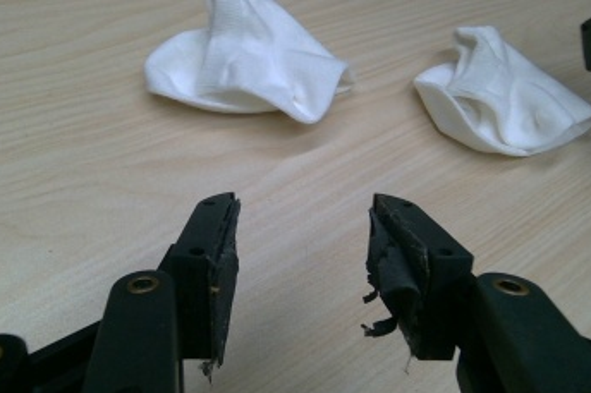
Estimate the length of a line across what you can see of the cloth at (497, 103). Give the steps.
Physical size ≈ 7.8 cm
Edge pixels: (447, 63), (552, 147)
Apparent size = √((552 - 447)² + (147 - 63)²) = 134 px
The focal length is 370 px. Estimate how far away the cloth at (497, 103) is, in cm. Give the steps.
Depth = focal length × physical size / apparent size = 370 × 7.8 / 134 = 21.5 cm
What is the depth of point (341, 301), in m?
0.141
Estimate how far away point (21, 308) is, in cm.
12.3
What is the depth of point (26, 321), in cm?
12.1
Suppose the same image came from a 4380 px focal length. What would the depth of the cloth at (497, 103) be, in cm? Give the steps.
Depth = focal length × physical size / apparent size = 4380 × 7.8 / 134 = 255.0 cm
